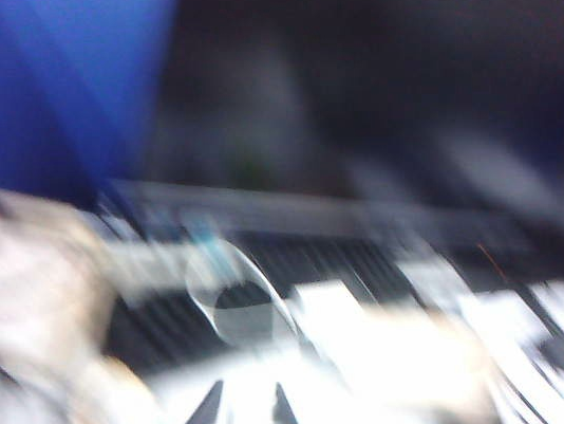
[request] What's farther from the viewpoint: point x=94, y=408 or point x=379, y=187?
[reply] Point x=379, y=187.
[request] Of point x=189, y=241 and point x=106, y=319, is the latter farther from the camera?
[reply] No.
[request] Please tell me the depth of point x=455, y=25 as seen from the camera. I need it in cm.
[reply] Approximately 50.1 centimetres.
